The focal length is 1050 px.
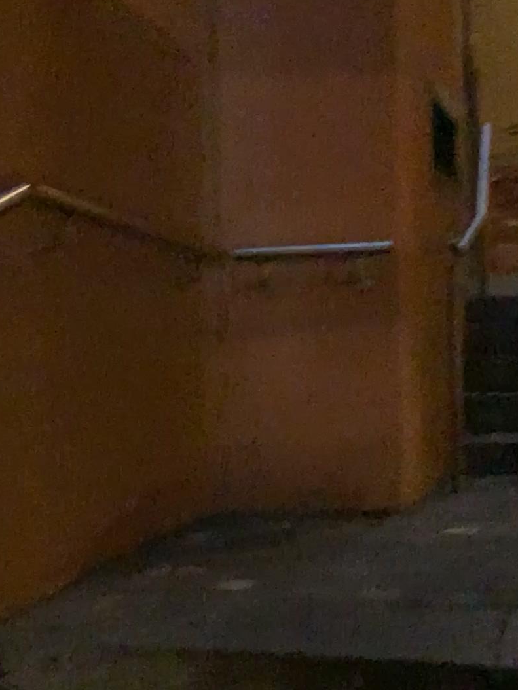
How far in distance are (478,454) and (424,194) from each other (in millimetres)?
1154

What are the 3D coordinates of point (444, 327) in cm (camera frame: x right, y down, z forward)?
(61, -6, 345)

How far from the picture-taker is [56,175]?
2440mm

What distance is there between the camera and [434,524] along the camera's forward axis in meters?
2.93

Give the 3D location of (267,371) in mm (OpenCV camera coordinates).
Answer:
(28, 85, 3337)

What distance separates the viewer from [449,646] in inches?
73.9

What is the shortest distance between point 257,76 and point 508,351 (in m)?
1.96

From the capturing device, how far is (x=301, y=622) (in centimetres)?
205

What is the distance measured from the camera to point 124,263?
2.75 meters

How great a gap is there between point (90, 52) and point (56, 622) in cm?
137

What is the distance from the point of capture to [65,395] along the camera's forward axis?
244 cm

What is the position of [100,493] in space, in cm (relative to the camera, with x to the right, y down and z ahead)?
(-39, 37, 258)

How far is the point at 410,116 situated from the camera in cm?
326

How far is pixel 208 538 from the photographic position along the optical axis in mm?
2848

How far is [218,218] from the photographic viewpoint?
11.0ft
